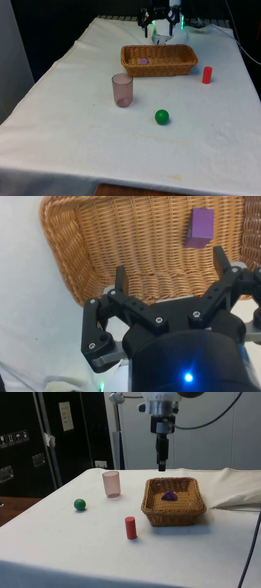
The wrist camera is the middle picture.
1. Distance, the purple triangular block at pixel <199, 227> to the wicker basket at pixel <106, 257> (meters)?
0.150
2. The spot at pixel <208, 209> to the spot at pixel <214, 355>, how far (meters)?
0.289
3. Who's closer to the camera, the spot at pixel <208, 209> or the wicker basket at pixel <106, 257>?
spot at pixel <208, 209>
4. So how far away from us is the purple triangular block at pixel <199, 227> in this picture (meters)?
0.341
